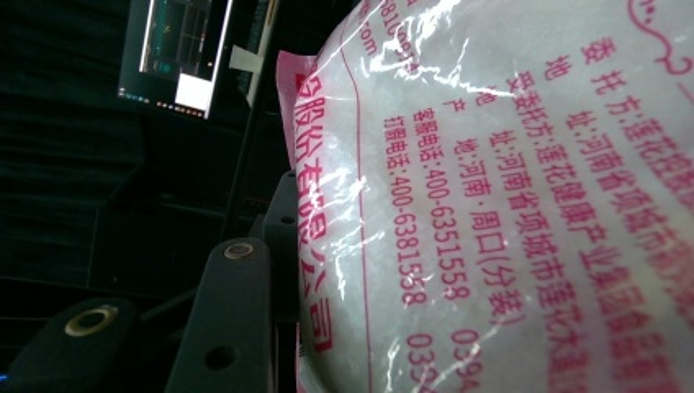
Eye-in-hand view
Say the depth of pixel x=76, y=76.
Approx. 1.78m

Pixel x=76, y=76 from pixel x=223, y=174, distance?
Approx. 0.87m

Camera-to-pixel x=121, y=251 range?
Approx. 1.52m

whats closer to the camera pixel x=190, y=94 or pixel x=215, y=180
Pixel x=190, y=94

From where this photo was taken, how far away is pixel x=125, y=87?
Approx. 1.53m

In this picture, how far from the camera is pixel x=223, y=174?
Approx. 1.89m

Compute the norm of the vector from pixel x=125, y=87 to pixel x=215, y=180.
Approx. 0.60m

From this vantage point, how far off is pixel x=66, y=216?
Approx. 2.00m

